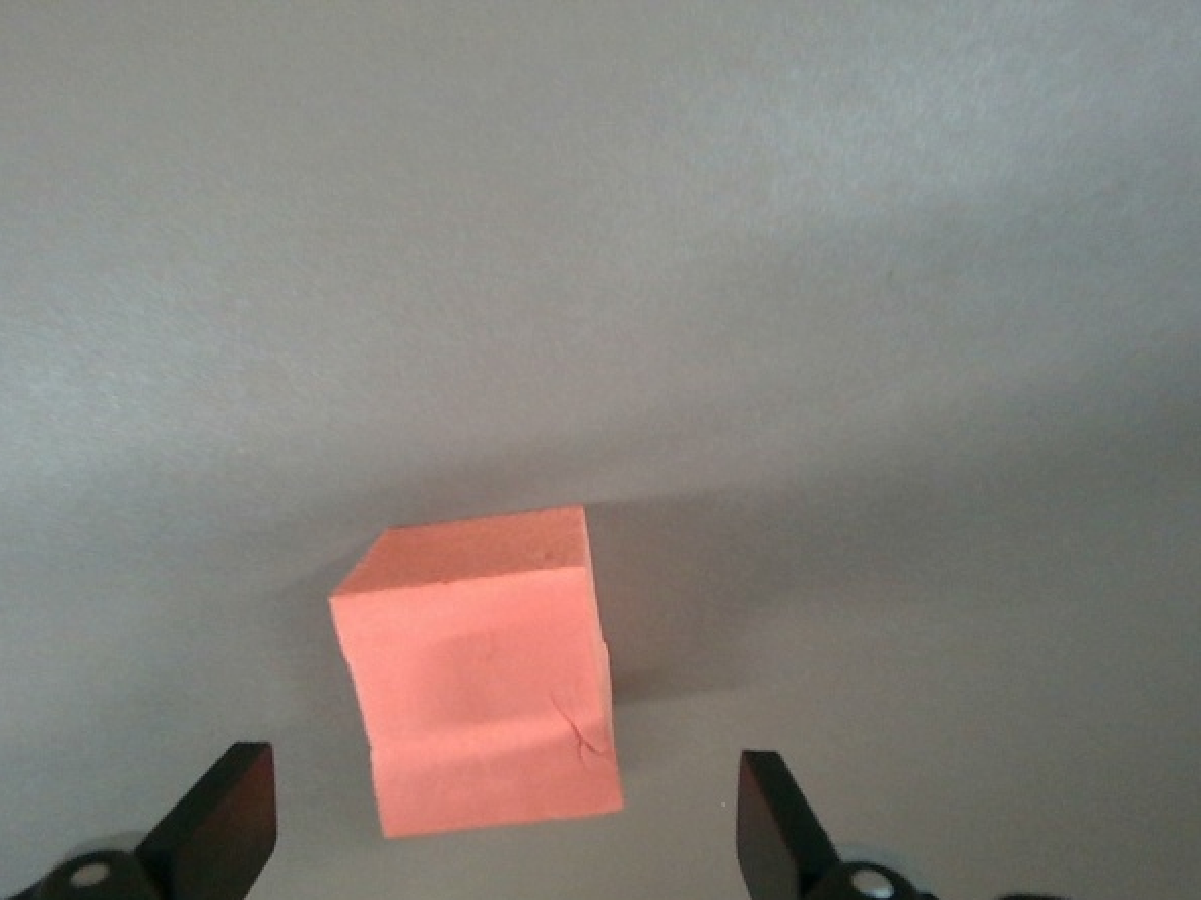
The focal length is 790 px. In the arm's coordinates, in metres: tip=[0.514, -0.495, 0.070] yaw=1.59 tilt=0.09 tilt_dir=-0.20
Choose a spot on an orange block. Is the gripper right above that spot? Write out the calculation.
Orange block: at (466, 620)
Going straight down, the gripper lands at: (513, 751)
Offset right in the image ~ -0.009 m
Offset up in the image ~ 0.032 m
Image right, in the arm's axes = (cos(yaw), sin(yaw)) = (cos(1.59), sin(1.59)) = (-0.019, 1.000)
Image up, in the arm's axes = (-sin(yaw), cos(yaw)) = (-1.000, -0.019)
Move = offset right * image right + offset up * image up = -0.009 * (-0.019, 1.000) + 0.032 * (-1.000, -0.019) = (-0.032, -0.010) m
New position = tip + move = (0.514, -0.495) + (-0.032, -0.010) = (0.482, -0.505) m
Distance to move = sqrt((-0.032)**2 + (-0.010)**2) = 0.034 m
Lined up (within 0.02 m)? 0.034 >= 0.02, so no
